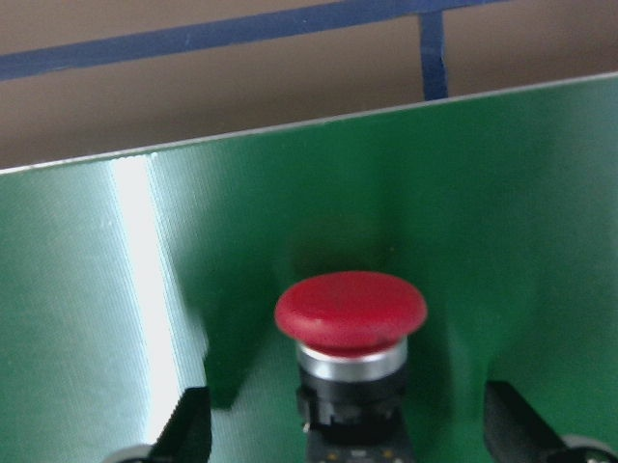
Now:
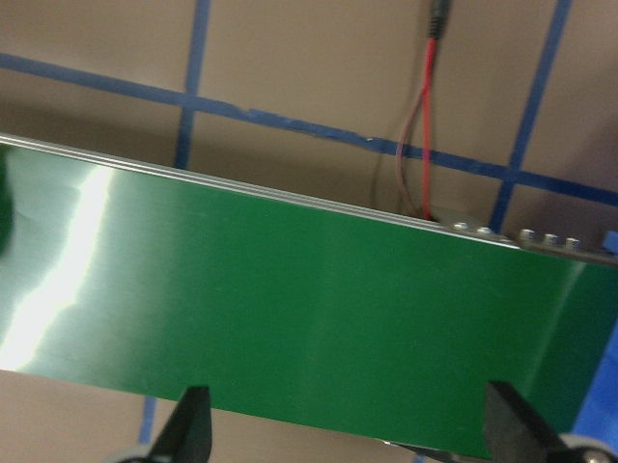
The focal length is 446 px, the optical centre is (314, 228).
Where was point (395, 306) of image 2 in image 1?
out of view
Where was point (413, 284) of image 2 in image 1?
out of view
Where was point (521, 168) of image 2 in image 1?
out of view
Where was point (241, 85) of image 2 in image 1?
out of view
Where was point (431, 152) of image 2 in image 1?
out of view
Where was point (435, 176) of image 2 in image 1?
out of view
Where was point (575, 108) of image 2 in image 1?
out of view
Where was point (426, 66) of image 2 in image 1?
out of view
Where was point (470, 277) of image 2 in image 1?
out of view
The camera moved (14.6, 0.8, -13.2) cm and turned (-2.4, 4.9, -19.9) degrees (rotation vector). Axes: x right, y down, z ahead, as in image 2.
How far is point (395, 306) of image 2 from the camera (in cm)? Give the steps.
Same point in image 1: out of view, so can't triangulate
Depth by eye ≈ 27.5 cm
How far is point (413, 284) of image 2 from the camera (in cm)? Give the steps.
Same point in image 1: out of view, so can't triangulate
Depth by eye ≈ 27.0 cm
